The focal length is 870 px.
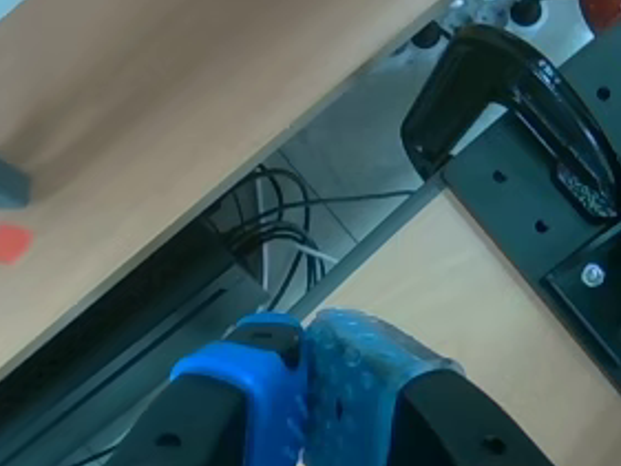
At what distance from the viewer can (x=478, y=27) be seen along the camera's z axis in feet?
1.35

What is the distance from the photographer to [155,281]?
0.60 m

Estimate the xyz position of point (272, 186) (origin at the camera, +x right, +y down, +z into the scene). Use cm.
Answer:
(-4.6, -5.2, 102.1)

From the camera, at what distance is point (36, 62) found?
1.461ft

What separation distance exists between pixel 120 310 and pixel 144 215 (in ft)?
0.57

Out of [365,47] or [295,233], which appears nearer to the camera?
[365,47]

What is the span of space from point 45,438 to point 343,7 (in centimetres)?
40.6

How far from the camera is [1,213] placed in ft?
1.44

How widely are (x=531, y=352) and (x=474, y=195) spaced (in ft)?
0.26

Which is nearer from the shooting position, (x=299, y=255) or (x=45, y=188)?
(x=45, y=188)

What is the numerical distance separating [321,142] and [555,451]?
31.25 inches

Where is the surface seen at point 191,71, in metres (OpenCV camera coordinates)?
(-0.061, -0.081, 0.445)

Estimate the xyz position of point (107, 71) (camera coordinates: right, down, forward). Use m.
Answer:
(-0.104, -0.082, 0.445)

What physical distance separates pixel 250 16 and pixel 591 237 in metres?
0.20

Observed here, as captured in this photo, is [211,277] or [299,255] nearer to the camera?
[211,277]

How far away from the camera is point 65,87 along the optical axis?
44.4 centimetres

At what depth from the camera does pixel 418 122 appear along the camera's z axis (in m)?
0.54

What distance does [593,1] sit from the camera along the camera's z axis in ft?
1.58

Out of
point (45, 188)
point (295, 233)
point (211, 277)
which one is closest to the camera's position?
point (45, 188)

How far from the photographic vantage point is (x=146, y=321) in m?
0.60

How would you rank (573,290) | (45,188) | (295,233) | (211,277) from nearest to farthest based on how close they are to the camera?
(573,290), (45,188), (211,277), (295,233)

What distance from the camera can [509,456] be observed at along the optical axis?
9.2 centimetres

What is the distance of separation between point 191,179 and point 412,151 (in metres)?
0.18
